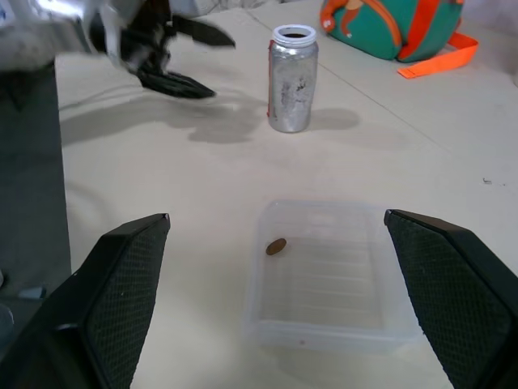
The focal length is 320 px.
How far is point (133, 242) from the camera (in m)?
0.075
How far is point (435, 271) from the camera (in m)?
0.076
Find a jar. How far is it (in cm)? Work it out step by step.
Location: (291, 79)
Opposite edges: (291, 132), (294, 24)
Apparent span = √((294 − 291)² + (132 − 24)²) = 108 px
True span ≈ 11.2 cm
Distance from the camera = focal length × true span / apparent span = 320 × 11.2 / 108 = 33.2 cm
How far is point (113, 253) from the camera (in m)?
0.070
